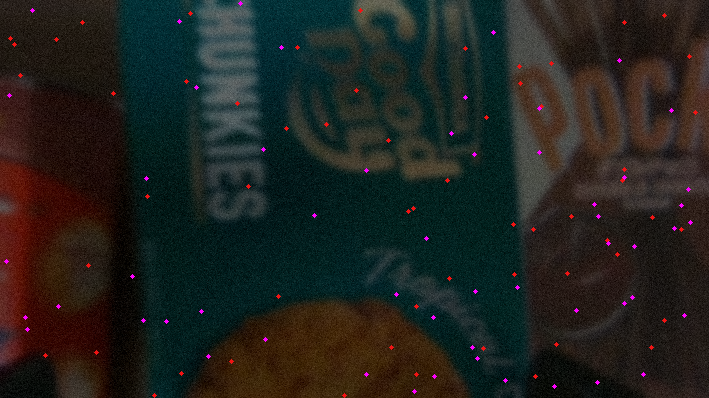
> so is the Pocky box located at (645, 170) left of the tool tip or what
no
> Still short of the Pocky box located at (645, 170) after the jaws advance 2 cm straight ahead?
yes
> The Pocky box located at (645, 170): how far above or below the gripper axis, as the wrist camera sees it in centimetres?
up by 3 cm
